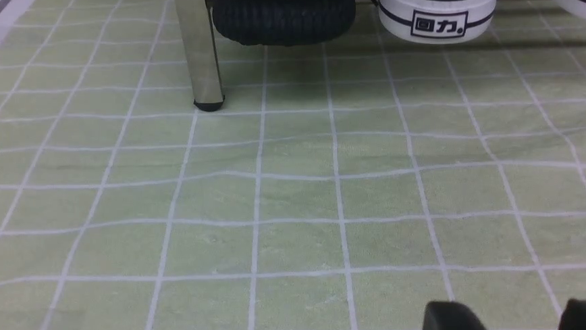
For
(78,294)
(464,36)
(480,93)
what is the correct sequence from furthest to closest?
1. (480,93)
2. (464,36)
3. (78,294)

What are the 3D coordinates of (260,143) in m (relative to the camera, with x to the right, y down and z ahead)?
(-0.022, -0.014, 0.411)

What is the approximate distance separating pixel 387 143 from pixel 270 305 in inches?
6.14

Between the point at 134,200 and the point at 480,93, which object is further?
the point at 480,93

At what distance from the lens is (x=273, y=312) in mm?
290

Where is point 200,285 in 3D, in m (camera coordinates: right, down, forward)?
(-0.047, 0.061, 0.306)

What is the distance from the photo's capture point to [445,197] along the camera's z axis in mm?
358

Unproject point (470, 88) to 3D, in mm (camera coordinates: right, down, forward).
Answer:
(131, -56, 459)

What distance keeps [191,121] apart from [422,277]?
213mm

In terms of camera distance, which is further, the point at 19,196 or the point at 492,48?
the point at 492,48

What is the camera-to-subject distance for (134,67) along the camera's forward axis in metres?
0.520

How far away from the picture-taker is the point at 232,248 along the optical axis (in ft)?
1.075

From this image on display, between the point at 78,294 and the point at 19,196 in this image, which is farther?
the point at 19,196

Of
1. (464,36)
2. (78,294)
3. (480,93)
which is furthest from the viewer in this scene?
(480,93)

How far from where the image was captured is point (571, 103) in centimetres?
43.6

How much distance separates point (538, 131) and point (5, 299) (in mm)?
337

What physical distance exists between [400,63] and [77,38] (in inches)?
11.79

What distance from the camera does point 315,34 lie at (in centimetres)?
35.9

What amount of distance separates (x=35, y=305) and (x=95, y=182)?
10.4 cm

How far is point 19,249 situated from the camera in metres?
0.334

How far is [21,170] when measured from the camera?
40.0 cm

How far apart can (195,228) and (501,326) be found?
16.7 cm

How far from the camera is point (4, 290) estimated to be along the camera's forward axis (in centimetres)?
30.8
